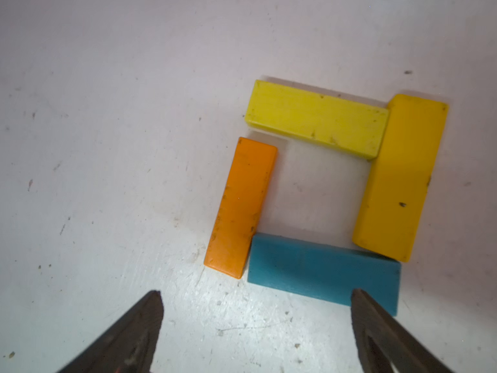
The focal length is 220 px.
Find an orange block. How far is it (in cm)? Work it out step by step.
Position in the image: (254, 155)
Edges: (221, 202), (260, 213)
Apparent span = √((260 − 221)² + (213 − 202)²) = 41 px
Physical span ≈ 2.8 cm
Depth = focal length × physical span / apparent span = 220 × 2.8 / 41 = 15.0 cm
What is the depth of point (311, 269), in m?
0.138
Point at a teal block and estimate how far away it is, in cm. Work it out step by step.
Position in the image: (304, 268)
Edges: (249, 254), (399, 287)
Apparent span = √((399 − 249)² + (287 − 254)²) = 154 px
Physical span ≈ 9.2 cm
Depth = focal length × physical span / apparent span = 220 × 9.2 / 154 = 13.1 cm
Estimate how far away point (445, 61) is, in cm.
14.7
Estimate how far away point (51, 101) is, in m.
0.207
